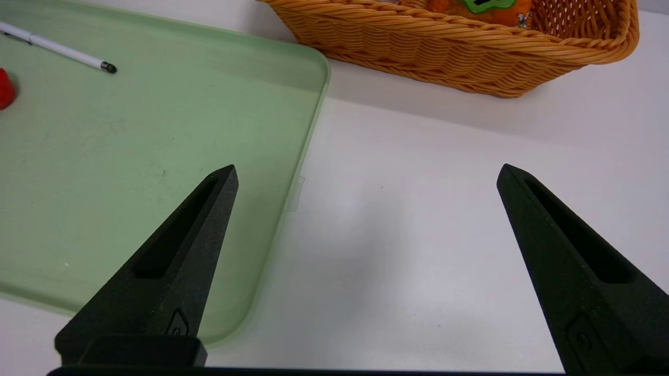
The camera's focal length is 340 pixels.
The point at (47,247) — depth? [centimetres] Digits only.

24.7

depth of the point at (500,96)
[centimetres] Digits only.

31.2

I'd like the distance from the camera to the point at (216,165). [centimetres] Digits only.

27.8

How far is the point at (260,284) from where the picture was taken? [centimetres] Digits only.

23.9

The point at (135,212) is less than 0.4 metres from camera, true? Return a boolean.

true

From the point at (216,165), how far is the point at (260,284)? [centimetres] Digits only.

10.6

